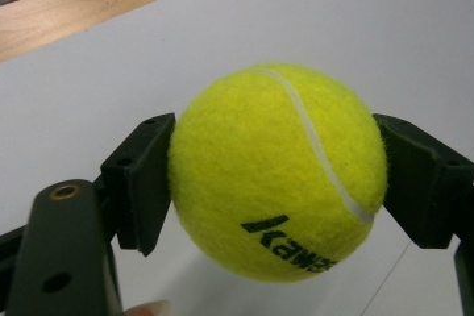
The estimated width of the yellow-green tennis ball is 2.6 inches.
